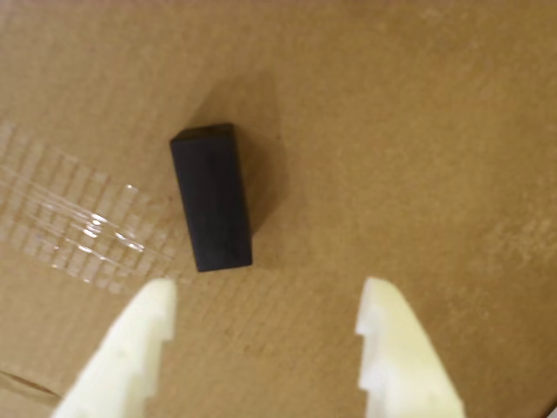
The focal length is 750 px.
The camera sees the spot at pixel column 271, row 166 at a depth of 171 millimeters.
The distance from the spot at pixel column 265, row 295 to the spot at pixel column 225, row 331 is 16 millimeters.
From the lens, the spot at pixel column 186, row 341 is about 199 millimeters away.
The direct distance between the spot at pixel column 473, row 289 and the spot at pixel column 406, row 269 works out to 20 millimeters.
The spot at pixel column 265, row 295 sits 194 millimeters from the camera.
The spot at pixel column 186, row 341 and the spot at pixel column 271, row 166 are 59 millimeters apart.
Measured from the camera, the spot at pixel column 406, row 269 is 194 millimeters away.
